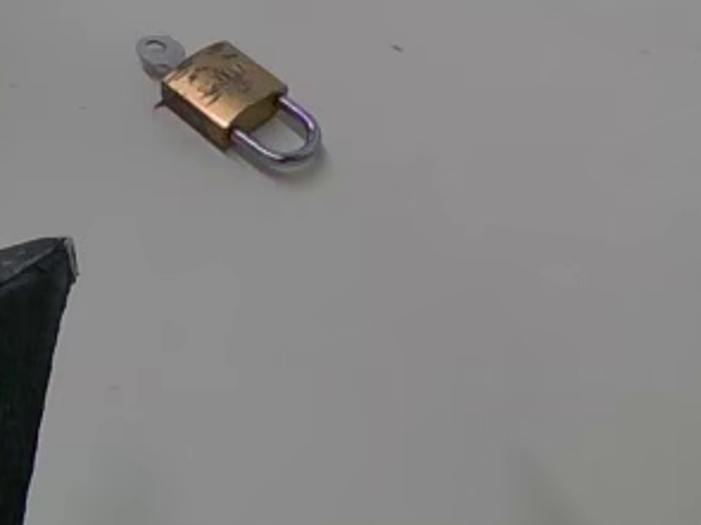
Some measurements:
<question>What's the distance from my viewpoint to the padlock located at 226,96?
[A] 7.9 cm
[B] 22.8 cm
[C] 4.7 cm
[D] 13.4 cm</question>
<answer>B</answer>
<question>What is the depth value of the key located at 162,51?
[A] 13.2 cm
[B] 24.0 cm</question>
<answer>B</answer>
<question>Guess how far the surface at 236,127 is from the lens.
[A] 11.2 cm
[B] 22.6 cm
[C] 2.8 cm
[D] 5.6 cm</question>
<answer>B</answer>
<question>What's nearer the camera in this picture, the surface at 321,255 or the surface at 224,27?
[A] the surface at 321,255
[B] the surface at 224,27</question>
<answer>A</answer>
